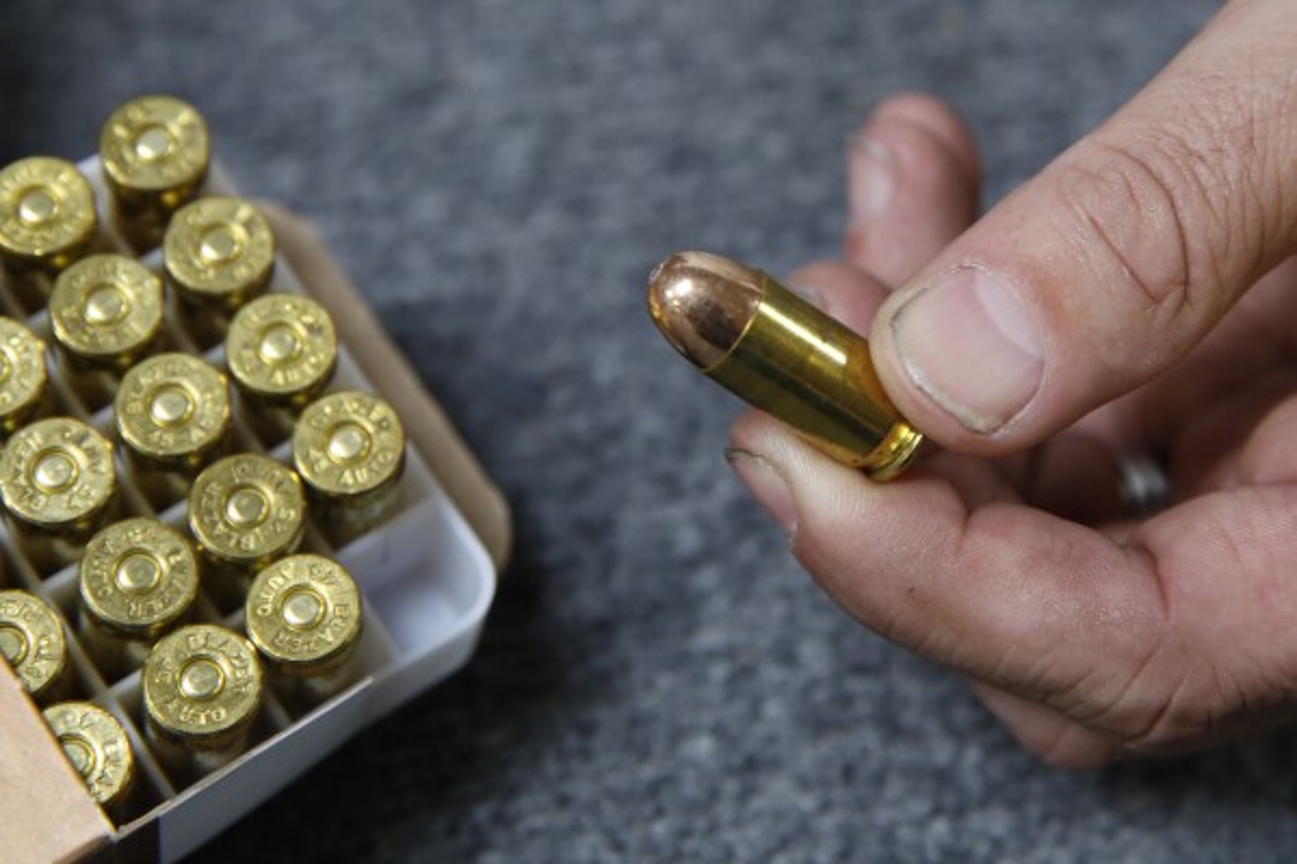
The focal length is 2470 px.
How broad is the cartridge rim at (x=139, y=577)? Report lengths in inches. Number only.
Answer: 0.5
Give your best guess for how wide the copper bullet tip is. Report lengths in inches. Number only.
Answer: 0.4
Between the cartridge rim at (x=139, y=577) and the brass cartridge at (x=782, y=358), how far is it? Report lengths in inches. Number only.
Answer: 2.8
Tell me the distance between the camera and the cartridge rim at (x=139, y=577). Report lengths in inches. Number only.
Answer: 9.9
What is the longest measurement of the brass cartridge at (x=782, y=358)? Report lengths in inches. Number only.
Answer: 1.2
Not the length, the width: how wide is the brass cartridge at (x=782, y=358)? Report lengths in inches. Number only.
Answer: 0.4
